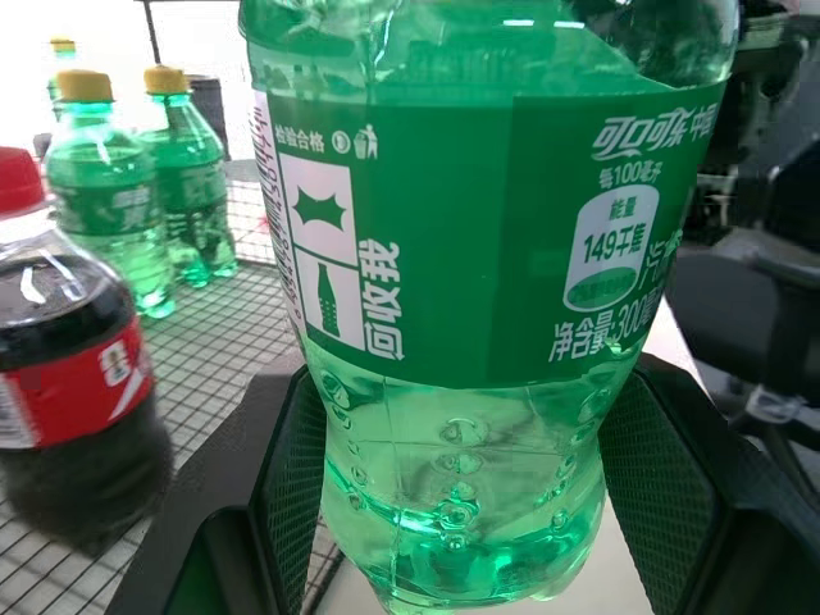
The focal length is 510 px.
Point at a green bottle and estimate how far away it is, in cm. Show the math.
Pixel: (183, 146)
Opposite edges: (162, 66), (214, 275)
Size in the image = sqrt((214 - 162)**2 + (275 - 66)**2) = 215 px
Physical size ~ 15.6 cm
Depth = focal length * physical size / size in the image = 510 * 15.6 / 215 = 37.0 cm
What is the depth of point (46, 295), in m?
0.168
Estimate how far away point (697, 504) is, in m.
0.061
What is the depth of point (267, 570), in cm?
6.3
